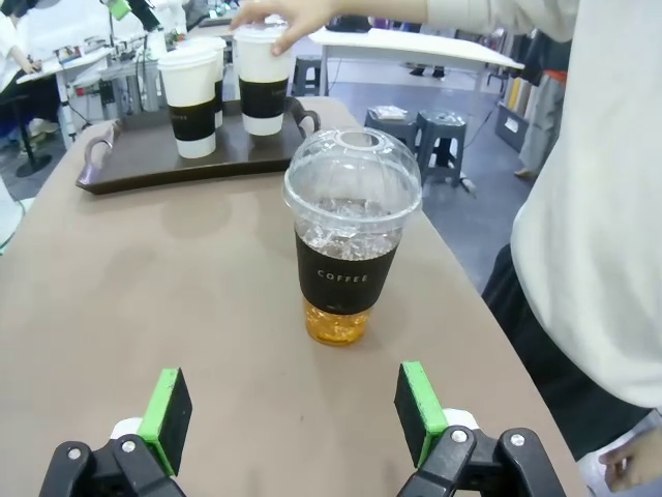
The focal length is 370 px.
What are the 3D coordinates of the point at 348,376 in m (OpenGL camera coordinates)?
(0.013, -0.096, -0.299)

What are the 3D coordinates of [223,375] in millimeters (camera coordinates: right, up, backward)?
(-89, -95, -292)

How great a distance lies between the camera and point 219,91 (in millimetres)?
551

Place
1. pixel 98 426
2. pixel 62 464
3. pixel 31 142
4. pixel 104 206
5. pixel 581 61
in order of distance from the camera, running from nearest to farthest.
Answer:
1. pixel 62 464
2. pixel 98 426
3. pixel 581 61
4. pixel 104 206
5. pixel 31 142

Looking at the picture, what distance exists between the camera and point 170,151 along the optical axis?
0.580 m

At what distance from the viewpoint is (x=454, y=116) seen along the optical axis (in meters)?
2.189

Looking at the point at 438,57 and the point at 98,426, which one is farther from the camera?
the point at 438,57

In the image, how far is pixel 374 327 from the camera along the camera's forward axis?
0.338m

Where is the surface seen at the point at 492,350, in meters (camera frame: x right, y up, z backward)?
(0.151, -0.085, -0.323)

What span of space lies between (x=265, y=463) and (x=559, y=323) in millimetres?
336

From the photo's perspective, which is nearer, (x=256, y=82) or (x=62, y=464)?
(x=62, y=464)

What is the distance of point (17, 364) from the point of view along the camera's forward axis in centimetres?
26.4

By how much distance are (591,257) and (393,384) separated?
0.239 m

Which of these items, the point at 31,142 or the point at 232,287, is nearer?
the point at 232,287

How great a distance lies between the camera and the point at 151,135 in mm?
635

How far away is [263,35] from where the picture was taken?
1.547 feet

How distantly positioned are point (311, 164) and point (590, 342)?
1.118ft

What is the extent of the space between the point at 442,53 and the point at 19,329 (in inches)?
77.29

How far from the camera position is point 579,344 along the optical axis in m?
0.339

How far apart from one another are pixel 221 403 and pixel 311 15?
18.39 inches

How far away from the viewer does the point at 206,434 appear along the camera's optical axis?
25.1 cm

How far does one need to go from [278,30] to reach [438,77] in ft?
15.508

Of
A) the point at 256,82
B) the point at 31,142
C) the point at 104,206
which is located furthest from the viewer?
the point at 31,142
